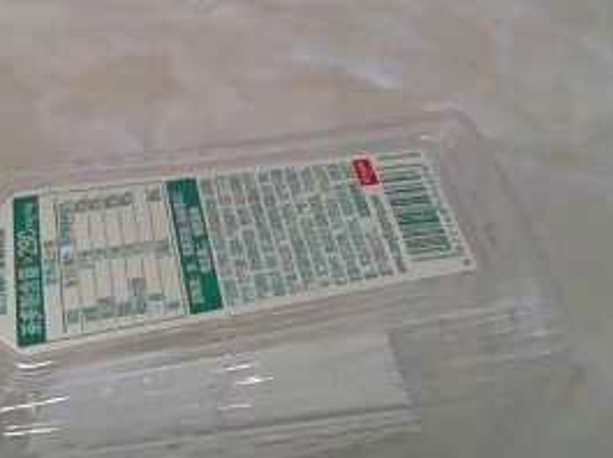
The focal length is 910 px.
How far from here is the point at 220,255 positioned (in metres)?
0.141

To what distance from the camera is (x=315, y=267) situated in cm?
14.2

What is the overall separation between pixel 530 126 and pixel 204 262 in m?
0.142

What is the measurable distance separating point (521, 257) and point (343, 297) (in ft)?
0.102

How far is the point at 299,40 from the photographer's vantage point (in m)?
0.269

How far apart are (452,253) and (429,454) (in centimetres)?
5.2

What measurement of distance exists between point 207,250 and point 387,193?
3.1 cm

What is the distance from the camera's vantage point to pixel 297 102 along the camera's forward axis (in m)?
0.252

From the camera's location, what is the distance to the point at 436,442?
175 mm

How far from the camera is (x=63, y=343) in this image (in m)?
0.131

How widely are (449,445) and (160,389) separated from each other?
0.067m

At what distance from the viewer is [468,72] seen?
267 millimetres

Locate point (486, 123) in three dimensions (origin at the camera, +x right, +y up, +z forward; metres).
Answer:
(0.048, 0.029, 0.254)

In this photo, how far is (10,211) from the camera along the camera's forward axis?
14.3 cm

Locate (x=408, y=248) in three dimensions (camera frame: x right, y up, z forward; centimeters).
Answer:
(1.5, -0.3, 14.5)

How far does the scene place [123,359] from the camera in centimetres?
13.3

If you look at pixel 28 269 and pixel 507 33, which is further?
pixel 507 33

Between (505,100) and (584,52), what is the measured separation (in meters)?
0.035

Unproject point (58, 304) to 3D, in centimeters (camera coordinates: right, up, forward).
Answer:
(-3.7, -1.1, 13.4)

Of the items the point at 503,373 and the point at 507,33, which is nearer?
the point at 503,373
